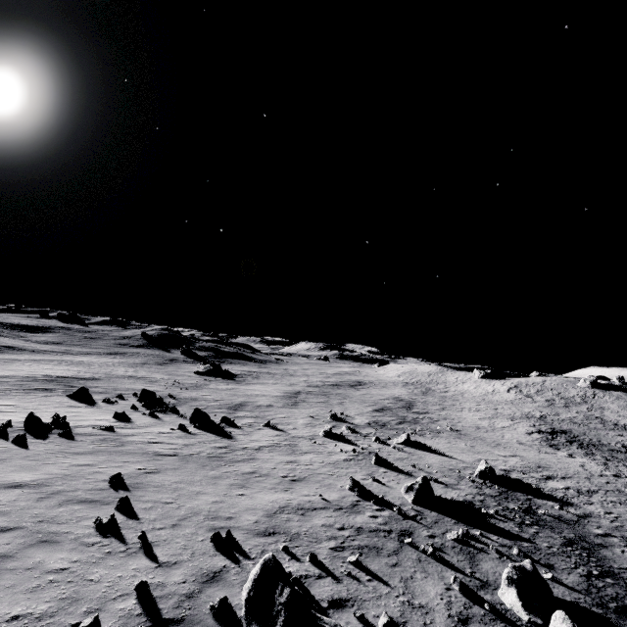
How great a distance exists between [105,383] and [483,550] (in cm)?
4289

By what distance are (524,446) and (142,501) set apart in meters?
35.7

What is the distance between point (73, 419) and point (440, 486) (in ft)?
79.3

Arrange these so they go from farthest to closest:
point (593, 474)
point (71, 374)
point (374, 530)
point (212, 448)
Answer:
point (71, 374) > point (593, 474) > point (212, 448) > point (374, 530)

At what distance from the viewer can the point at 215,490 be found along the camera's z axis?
12.7 metres

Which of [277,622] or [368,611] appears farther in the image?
[368,611]

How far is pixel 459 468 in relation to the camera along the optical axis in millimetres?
22000

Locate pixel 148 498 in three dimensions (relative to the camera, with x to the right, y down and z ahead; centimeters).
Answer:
(-574, 642, 1090)

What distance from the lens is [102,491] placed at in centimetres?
1074

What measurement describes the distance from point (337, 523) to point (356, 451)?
1149cm

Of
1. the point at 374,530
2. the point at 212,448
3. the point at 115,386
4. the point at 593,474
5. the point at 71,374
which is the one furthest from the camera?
the point at 71,374

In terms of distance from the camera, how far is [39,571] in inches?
256

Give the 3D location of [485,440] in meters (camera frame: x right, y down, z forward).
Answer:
(17.84, 13.16, 32.53)

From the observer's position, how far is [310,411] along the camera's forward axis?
37125 millimetres

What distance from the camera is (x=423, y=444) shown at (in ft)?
90.6

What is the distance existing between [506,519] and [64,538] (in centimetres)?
1761

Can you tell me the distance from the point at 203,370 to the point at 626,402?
79.8 metres

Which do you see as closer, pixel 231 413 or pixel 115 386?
pixel 231 413

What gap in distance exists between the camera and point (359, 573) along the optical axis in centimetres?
892

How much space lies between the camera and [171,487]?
12.2 metres

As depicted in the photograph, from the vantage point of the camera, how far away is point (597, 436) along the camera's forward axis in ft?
130

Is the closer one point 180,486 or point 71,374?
point 180,486

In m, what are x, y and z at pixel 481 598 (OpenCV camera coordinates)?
(4.83, 8.18, 9.02)
